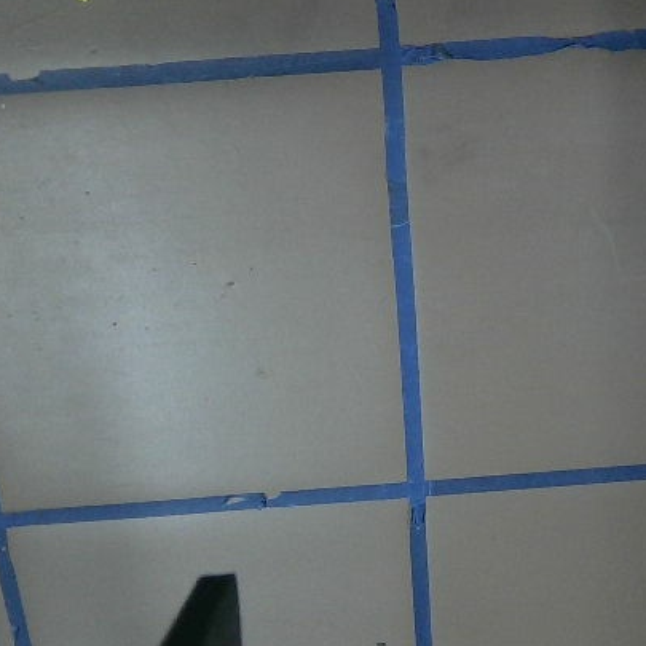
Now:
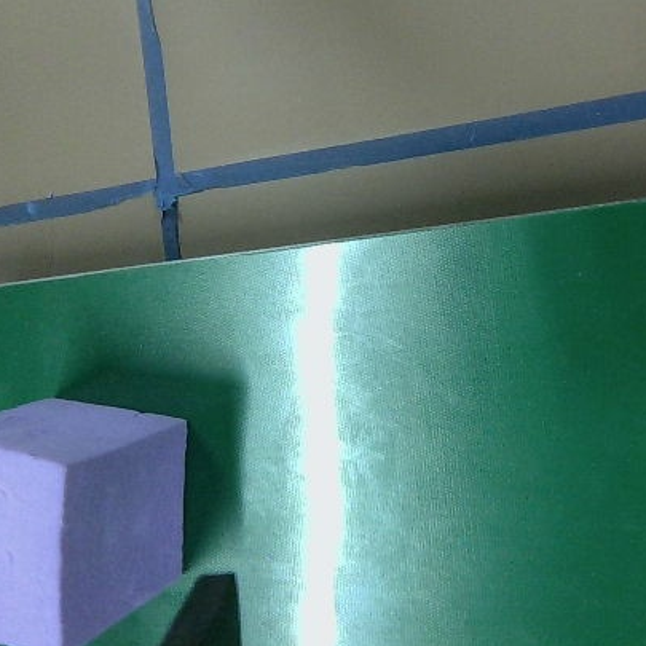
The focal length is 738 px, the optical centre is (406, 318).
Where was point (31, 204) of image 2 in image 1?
out of view
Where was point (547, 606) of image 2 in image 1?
out of view
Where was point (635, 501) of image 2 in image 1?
out of view
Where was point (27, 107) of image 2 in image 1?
out of view
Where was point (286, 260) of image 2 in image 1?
out of view
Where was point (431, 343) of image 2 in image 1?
out of view
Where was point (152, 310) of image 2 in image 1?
out of view
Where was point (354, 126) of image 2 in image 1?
out of view
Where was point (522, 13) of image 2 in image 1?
out of view
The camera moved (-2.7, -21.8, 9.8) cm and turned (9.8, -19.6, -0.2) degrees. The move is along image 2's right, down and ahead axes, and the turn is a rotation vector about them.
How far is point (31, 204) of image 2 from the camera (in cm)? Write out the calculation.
Same point in image 1: out of view, so can't triangulate
Depth ≈ 36.3 cm
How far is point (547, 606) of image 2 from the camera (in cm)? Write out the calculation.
Same point in image 1: out of view, so can't triangulate
Depth ≈ 22.6 cm
